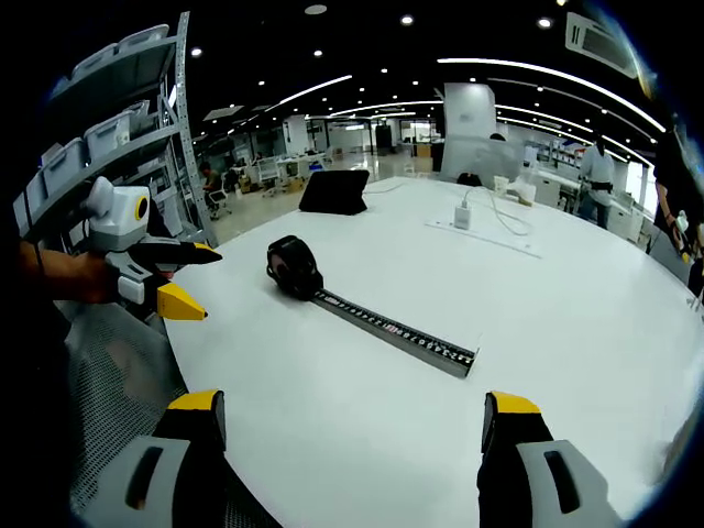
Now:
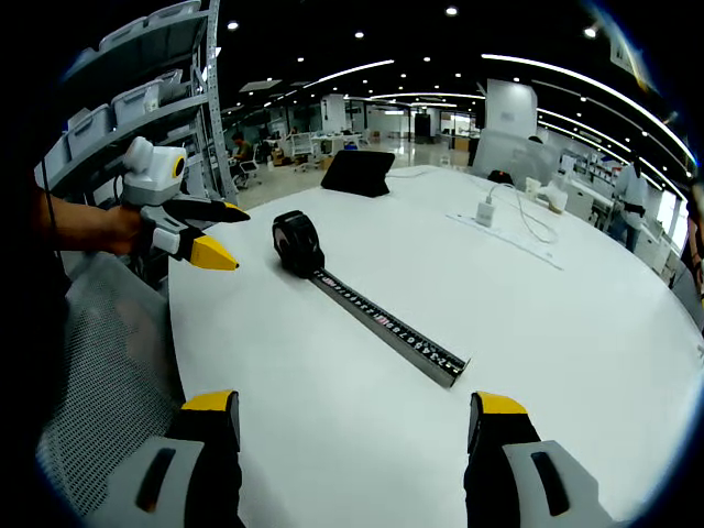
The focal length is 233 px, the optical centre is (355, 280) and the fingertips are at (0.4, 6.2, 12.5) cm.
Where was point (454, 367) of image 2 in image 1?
[466, 358]
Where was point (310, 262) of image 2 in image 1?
[310, 284]
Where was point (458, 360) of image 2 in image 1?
[467, 351]
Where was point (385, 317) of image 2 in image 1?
[393, 325]
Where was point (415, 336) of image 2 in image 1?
[424, 337]
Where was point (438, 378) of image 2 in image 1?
[452, 371]
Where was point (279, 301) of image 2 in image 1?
[283, 326]
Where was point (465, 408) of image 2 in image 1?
[480, 407]
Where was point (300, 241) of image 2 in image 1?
[299, 265]
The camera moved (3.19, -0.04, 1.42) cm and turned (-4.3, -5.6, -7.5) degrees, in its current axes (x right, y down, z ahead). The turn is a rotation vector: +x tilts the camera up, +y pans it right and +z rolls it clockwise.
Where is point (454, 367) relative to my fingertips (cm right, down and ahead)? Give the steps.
Match in image 1: (466, 358)
Lens distortion: too large to triangulate
Depth ≈ 19.2 cm
Right of the camera ≈ 9.2 cm
Down from the camera ≈ 8.1 cm
From the fingertips = (right, down, depth) - fingertips = (9.2, 8.1, 19.2) - (0.4, 6.2, 12.5) = (8.8, 1.9, 6.7) cm
If I closed now, would that point be between the fingertips? no
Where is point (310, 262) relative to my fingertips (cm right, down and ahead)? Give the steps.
Match in image 1: (310, 284)
Lens distortion: small
Without the rotation = (310, 284) rotated by (4.3, 5.6, 7.5) degrees = (334, 262)
Shift in x = 334 - 310 = 24 px
Pixels from centre = 334 - 355 = -21 px
Depth = (focal length * move right - pixels from centre * move ahead) / shift = (233 * 3.19 - (-21) * 1.42) / 24 = (743.27 - (-29.82)) / 24 = 773.09 / 24 = 32.2 cm
Right of the camera = (x - centre x) * depth / focal length = (310 - 355) * 32.2 / 233 = -6.2 cm
Down from the camera = (y - centre y) * depth / focal length = (262 - 280) * 32.2 / 233 = -2.5 cm
From the fingertips = (right, down, depth) - fingertips = (-6.2, -2.5, 32.2) - (0.4, 6.2, 12.5) = (-6.6, -8.7, 19.7) cm
If I closed now, would that point be between the fingertips? no
